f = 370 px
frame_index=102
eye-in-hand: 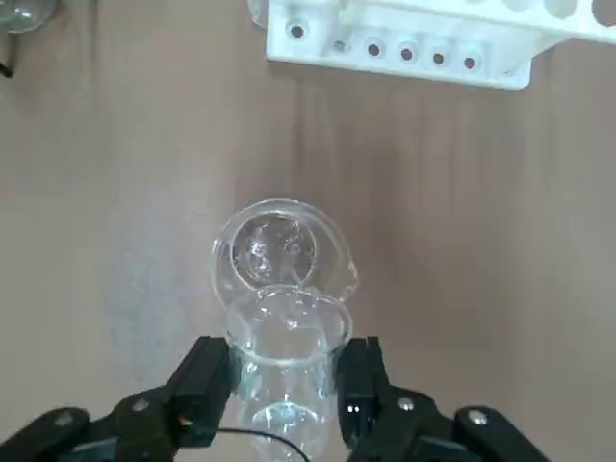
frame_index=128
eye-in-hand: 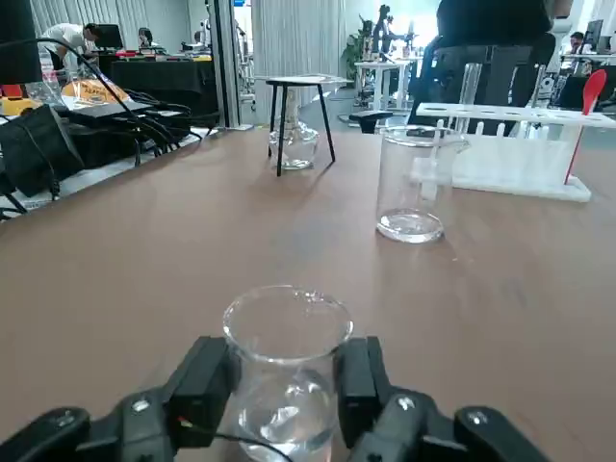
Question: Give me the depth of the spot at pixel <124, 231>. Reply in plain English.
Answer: I'd estimate 38.4 cm.

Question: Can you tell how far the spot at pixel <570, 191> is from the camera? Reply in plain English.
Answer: That's 46.4 cm.

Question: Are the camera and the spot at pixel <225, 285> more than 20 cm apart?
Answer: yes

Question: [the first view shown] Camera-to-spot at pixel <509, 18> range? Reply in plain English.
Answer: 21.4 cm, roughly.

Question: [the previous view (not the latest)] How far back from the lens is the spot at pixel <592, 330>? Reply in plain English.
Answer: 34.6 cm from the camera.

